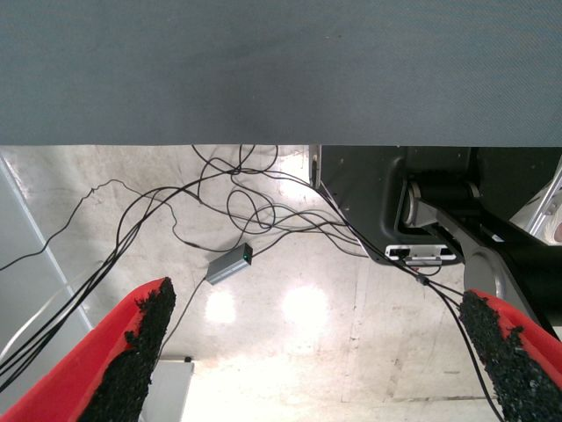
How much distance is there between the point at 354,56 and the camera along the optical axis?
7.44 inches

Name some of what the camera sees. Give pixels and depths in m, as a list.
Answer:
- small grey box (230, 263): 1.378 m

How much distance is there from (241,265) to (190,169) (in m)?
0.424

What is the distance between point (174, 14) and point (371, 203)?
2.672ft

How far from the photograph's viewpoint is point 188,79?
7.71 inches

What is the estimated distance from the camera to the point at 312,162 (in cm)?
99.6

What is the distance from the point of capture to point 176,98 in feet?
0.663

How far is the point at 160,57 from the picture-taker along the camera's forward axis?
18.9 centimetres

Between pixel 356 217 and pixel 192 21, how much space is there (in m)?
0.825

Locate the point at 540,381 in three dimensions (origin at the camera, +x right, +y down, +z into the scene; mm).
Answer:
(51, 33, 68)

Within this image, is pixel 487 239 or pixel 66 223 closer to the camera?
pixel 487 239

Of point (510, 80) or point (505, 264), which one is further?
point (505, 264)

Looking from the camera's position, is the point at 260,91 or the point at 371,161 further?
the point at 371,161

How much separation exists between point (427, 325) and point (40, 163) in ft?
6.116

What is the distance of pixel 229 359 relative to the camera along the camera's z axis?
194.6 cm

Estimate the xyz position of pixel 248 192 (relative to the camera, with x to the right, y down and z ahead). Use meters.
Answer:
(-0.142, -0.081, 1.288)

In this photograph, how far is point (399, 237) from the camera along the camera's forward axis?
0.987m

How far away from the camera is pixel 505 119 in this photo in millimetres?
208
